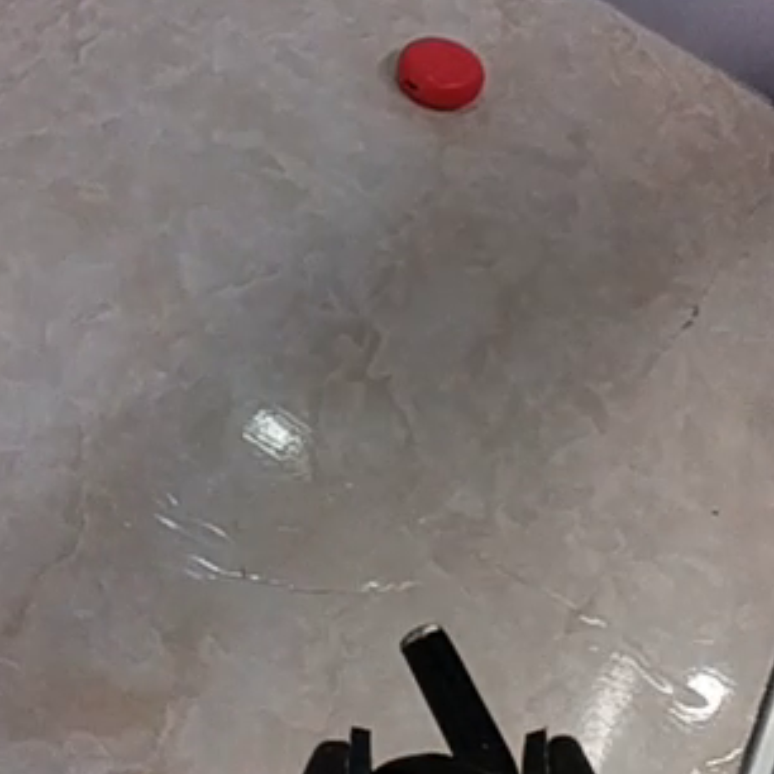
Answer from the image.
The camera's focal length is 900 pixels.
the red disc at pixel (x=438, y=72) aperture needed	47 mm.
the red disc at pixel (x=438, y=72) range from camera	472 mm.
